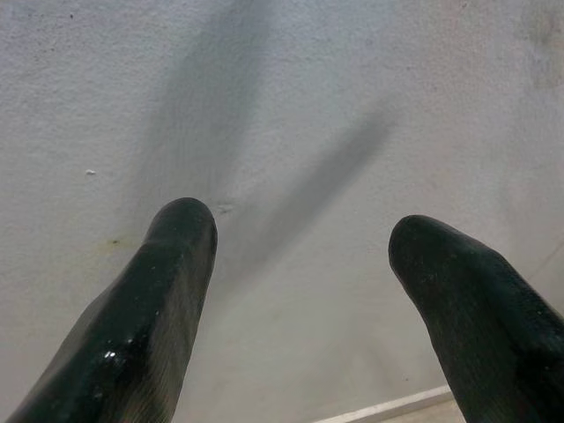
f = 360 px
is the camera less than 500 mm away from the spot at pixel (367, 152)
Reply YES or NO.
YES
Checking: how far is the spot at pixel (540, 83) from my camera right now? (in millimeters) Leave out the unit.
278
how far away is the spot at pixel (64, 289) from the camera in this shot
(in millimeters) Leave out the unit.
274
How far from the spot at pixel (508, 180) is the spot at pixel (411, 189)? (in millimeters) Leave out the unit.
113
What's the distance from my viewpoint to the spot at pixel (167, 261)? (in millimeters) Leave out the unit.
69
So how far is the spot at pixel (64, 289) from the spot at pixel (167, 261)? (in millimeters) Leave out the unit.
258
